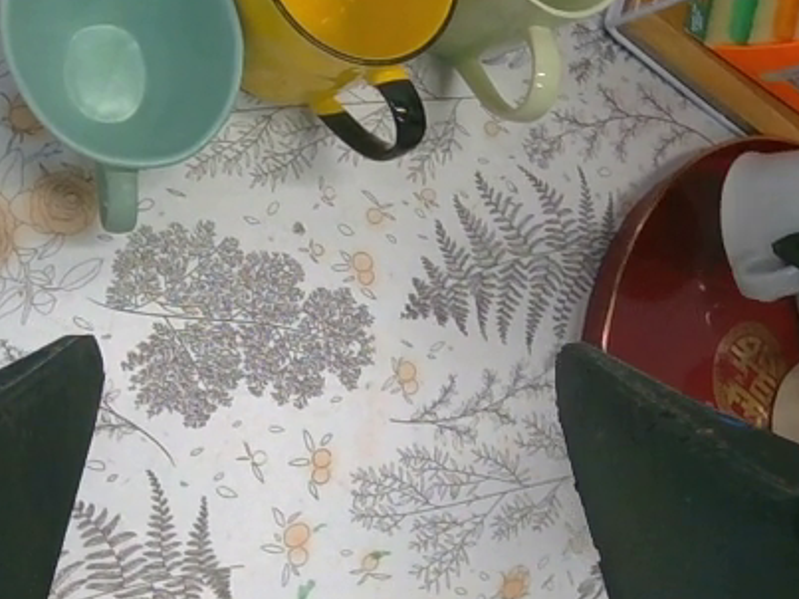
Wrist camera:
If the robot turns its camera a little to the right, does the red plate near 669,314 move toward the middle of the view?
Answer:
yes
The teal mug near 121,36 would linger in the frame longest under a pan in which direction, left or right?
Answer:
left
